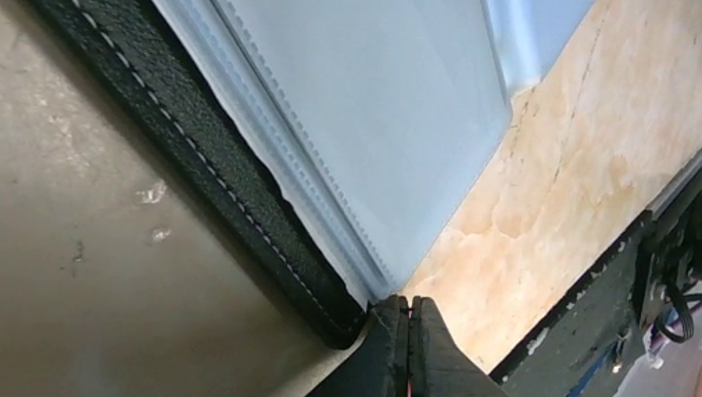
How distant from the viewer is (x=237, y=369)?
114 mm

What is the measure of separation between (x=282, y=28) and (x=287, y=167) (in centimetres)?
2.3

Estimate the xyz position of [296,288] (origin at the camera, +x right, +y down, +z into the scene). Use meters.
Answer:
(-0.010, 0.017, 0.115)

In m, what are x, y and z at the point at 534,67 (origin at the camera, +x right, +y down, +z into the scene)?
(0.052, -0.037, 0.168)

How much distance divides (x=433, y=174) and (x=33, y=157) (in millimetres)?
89

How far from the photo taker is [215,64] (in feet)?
0.30

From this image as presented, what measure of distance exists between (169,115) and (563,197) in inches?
6.73

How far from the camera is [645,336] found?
36.5 cm

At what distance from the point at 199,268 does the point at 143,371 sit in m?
0.02

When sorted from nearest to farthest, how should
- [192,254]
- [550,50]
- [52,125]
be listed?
[52,125], [192,254], [550,50]

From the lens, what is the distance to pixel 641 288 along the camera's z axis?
1.075 feet

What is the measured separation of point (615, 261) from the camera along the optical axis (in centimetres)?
29.3

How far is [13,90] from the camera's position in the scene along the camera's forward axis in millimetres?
76

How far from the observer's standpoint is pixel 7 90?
75 mm

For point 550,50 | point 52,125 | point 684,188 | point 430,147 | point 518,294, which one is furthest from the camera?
point 684,188

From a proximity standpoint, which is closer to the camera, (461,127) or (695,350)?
(461,127)

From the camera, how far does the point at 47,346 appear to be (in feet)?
0.28

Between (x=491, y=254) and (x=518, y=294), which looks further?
(x=518, y=294)

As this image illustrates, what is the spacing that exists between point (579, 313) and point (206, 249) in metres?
0.21

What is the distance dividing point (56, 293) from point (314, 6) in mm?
59

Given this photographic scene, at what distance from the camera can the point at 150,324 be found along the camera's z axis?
9.8 centimetres

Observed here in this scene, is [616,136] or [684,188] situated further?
[684,188]

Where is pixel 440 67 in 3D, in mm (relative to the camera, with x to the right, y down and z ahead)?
(21, -30, 136)
